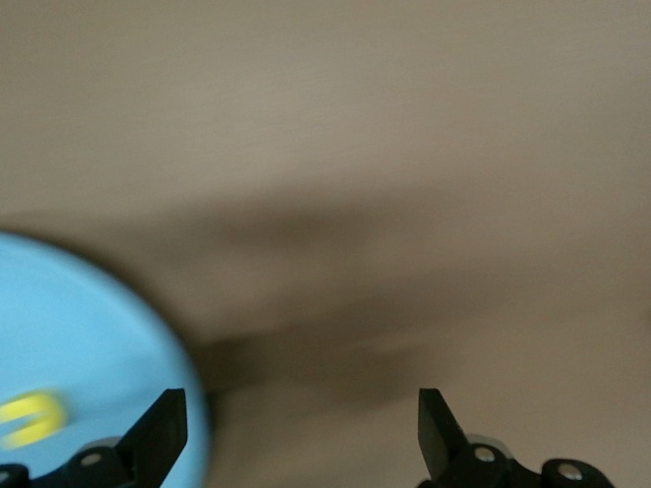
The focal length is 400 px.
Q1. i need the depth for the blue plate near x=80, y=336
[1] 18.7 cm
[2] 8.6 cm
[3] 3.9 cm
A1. 1

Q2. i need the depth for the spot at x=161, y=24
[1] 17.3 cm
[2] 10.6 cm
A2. 1

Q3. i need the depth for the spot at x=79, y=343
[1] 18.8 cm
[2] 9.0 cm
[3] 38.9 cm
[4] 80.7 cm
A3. 1

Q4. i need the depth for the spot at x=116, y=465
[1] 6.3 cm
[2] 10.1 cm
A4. 2

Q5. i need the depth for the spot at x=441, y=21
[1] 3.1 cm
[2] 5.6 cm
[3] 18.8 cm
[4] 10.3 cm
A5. 3

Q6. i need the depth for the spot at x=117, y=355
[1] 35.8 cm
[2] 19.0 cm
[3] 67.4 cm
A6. 2

